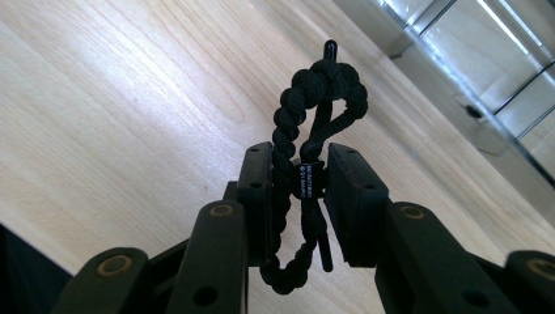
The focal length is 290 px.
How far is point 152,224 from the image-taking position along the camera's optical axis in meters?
0.155

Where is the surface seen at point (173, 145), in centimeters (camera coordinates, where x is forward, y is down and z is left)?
(14.5, -0.6, 5.3)

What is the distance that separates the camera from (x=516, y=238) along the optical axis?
0.500 feet

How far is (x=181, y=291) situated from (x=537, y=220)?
18.5 centimetres

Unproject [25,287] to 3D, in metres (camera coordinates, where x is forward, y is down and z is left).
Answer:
(0.167, 0.077, 0.149)

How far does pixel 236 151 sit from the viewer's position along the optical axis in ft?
0.475

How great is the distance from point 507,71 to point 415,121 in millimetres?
46

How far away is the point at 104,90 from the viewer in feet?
0.457

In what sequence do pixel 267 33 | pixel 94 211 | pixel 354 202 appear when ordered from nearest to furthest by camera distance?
pixel 354 202, pixel 267 33, pixel 94 211

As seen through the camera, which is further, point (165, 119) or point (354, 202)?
point (165, 119)

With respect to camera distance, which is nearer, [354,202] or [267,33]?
[354,202]

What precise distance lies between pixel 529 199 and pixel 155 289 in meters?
0.180

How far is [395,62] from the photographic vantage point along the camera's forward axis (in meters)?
0.133

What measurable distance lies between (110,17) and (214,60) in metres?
0.052

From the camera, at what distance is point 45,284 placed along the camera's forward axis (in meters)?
0.167

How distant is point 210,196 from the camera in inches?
5.96

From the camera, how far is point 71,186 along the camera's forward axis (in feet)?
0.497

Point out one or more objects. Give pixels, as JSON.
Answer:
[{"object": "black braided cord bracelet", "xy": [308, 162]}]
